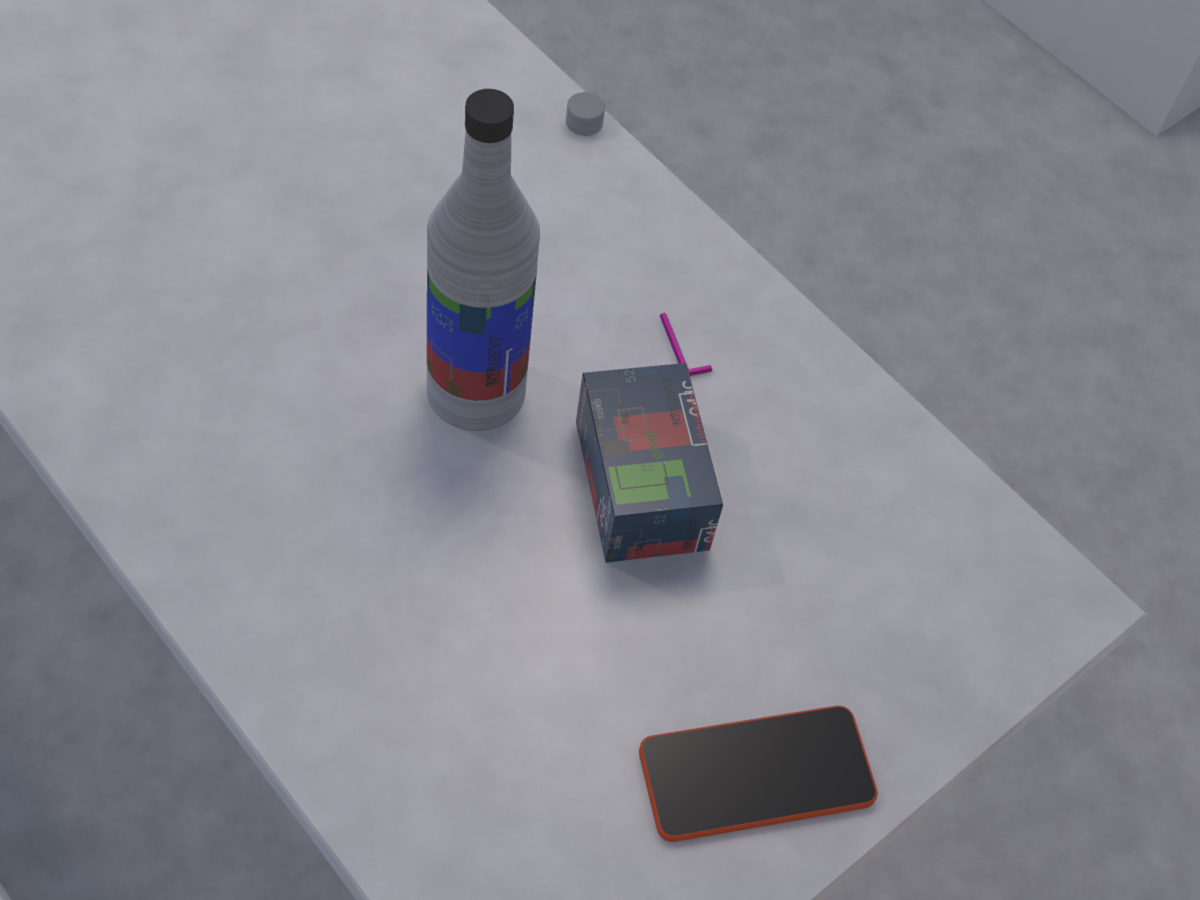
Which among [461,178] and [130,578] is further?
[130,578]

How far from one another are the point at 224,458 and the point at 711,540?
0.362 meters

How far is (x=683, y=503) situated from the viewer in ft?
3.707

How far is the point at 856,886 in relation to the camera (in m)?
1.860

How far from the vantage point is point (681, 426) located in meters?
1.166

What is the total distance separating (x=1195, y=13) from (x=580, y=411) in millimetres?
1614

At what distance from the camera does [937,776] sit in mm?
1105

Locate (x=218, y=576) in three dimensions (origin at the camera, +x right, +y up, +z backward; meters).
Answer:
(-0.267, -0.089, -1.139)

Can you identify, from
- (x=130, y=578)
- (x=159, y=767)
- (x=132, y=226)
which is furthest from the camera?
(x=159, y=767)

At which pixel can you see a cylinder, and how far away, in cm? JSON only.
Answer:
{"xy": [585, 113], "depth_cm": 139.0}

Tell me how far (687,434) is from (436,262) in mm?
220

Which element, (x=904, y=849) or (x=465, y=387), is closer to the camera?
(x=465, y=387)

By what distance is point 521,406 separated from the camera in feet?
4.067

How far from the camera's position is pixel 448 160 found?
4.508ft

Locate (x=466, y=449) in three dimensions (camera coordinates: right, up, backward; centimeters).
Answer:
(-10.0, 0.0, -121.6)

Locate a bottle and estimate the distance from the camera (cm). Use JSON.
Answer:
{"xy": [481, 278], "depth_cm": 107.5}

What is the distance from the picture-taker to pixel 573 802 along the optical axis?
3.514 ft

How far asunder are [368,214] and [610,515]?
0.370 metres

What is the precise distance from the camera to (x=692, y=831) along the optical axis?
41.69 inches
